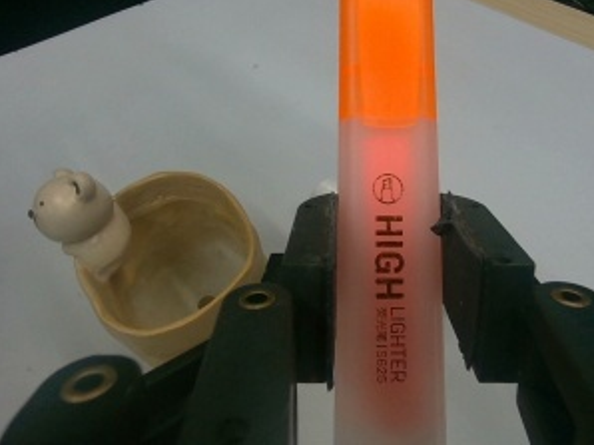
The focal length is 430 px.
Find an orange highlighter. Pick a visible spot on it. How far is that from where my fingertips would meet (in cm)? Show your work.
Where the fingertips would meet: pixel (384, 230), depth ≈ 11.2 cm
Orange highlighter: pixel (387, 370), depth ≈ 8.6 cm
Forward = object depth − fingertip depth = 8.6 − 11.2 = -2.6 cm
Right of the fingertips ≈ -0.1 cm
Down from the fingertips ≈ 2.6 cm
Total distance = √(forward² + right² + down²) = √((-2.6)² + (-0.1)² + 2.6²) = 3.7 cm
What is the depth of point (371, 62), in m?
0.09
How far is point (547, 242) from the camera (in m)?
0.25
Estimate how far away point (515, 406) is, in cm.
19.7
